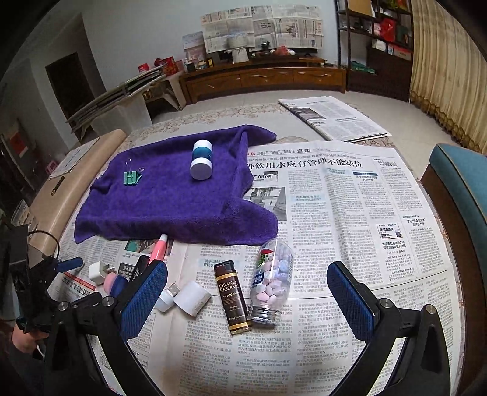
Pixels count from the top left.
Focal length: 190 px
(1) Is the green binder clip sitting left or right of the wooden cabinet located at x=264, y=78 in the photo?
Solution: left
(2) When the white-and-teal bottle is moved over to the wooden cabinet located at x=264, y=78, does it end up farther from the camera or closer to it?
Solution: farther
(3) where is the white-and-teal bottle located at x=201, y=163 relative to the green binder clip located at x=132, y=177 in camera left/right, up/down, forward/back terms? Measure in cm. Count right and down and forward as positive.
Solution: (+16.5, -0.4, -5.2)
